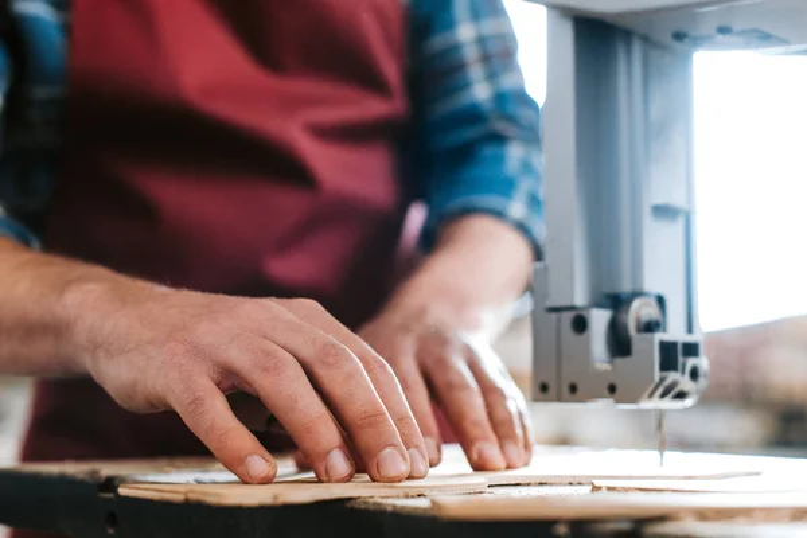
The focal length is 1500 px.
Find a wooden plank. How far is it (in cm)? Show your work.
Pixel: (301, 491)
Opposite edges: (119, 494), (484, 486)
Apparent size = sqrt((484 - 119)**2 + (494 - 486)**2) = 365 px
Actual size ~ 19.3 cm
Distance = focal length * actual size / apparent size = 1500 * 19.3 / 365 = 79.3 cm
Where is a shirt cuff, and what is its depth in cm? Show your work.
Pixel: (490, 207)
Opposite edges: (428, 217), (544, 219)
Apparent size = sqrt((544 - 428)**2 + (219 - 217)**2) = 116 px
Actual size ~ 10.1 cm
Distance = focal length * actual size / apparent size = 1500 * 10.1 / 116 = 130.6 cm
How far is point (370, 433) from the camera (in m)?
0.86
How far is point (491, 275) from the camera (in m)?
1.26
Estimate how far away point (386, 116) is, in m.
1.31
